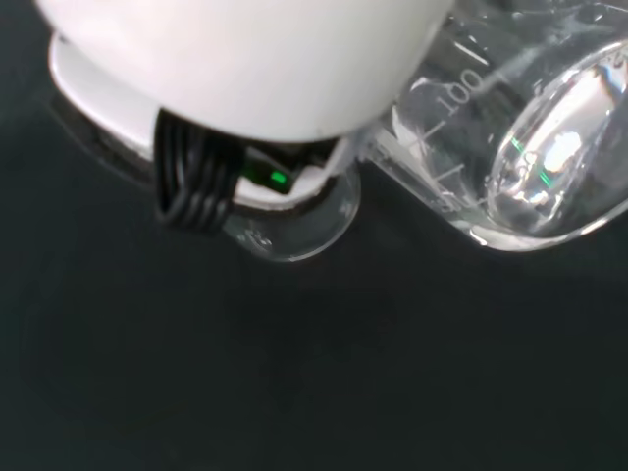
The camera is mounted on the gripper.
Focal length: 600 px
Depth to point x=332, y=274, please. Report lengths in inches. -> Its depth is about 10.0 in.
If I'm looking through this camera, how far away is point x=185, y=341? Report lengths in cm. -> Point x=185, y=341 sits about 26.2 cm away.
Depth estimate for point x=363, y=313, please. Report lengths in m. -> 0.242 m or so.
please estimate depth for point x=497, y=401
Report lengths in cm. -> The camera is 21.3 cm from point x=497, y=401.
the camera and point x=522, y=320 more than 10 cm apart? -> Yes
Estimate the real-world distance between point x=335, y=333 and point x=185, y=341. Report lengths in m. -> Around 0.067 m.
